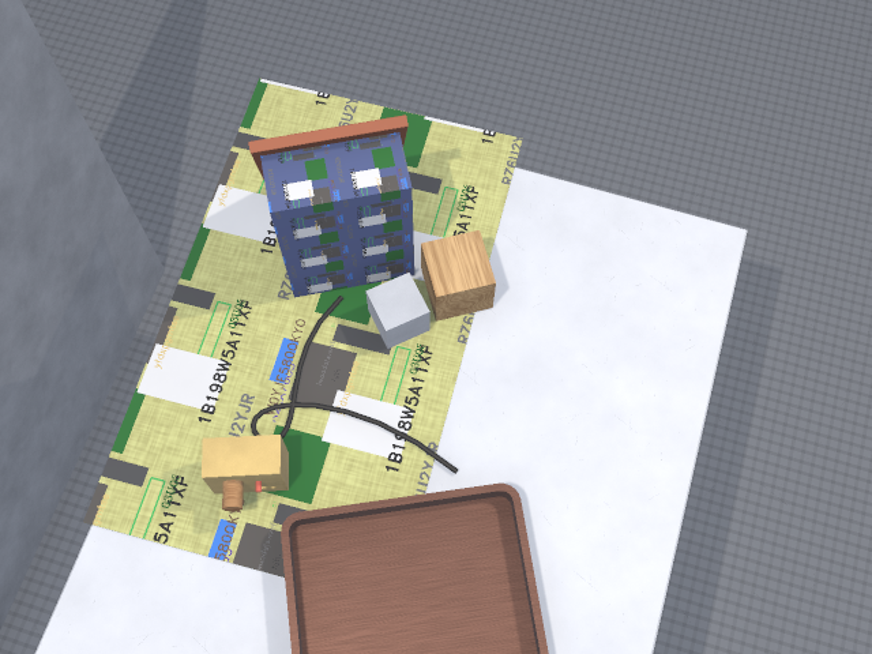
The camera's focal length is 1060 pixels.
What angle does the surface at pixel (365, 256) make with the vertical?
0°
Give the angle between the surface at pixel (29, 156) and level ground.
90°
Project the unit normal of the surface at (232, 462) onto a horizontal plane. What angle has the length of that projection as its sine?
0°
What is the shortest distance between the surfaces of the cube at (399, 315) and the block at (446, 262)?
10 mm
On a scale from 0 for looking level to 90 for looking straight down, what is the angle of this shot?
67°
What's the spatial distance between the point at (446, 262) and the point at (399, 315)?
70 mm
